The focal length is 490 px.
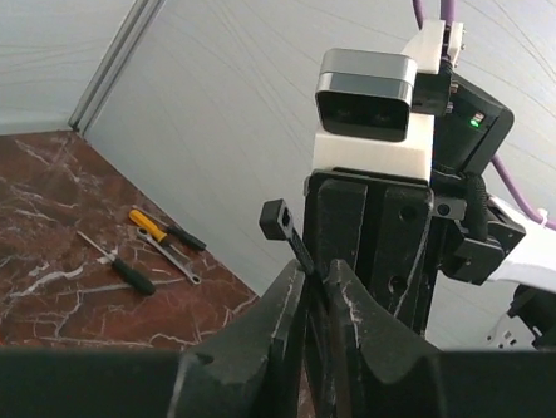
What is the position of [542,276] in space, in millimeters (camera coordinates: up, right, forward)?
(-57, 222, 394)

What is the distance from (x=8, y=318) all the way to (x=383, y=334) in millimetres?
582

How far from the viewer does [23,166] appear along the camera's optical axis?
0.787 m

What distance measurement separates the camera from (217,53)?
0.886 m

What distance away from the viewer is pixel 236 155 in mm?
916

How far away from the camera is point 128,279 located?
2.358 ft

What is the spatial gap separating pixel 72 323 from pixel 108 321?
0.047 m

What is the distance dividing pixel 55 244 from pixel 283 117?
0.413 m

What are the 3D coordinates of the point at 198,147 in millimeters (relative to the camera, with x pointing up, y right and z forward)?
(116, -147, 940)

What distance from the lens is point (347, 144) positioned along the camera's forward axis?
23.2 cm

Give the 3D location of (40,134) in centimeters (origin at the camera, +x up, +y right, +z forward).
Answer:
(12.8, -40.9, 88.1)

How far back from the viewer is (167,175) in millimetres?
975

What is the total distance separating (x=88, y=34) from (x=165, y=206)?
0.336m

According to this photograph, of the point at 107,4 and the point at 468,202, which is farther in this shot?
the point at 107,4

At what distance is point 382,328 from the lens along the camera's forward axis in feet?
0.297

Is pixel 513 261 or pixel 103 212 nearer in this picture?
pixel 513 261

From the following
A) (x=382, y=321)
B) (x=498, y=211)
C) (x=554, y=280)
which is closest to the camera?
(x=382, y=321)

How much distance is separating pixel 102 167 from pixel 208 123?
0.207m

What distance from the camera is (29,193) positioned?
74.6 centimetres

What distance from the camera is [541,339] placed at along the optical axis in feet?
1.602

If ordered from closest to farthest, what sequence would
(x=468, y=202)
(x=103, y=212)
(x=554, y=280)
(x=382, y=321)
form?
1. (x=382, y=321)
2. (x=468, y=202)
3. (x=554, y=280)
4. (x=103, y=212)

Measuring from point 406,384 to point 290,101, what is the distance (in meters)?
0.838
